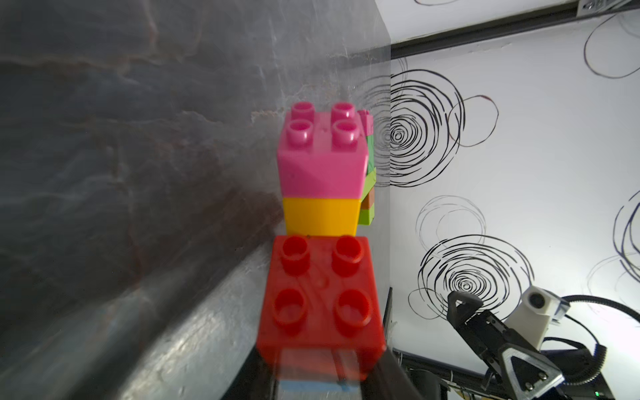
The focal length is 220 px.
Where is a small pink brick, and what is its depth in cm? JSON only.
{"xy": [343, 110], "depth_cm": 8.7}
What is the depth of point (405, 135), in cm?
68.3
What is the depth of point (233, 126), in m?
0.101
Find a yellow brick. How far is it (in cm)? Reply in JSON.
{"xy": [325, 211], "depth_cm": 8.9}
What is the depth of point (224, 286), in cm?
10.1
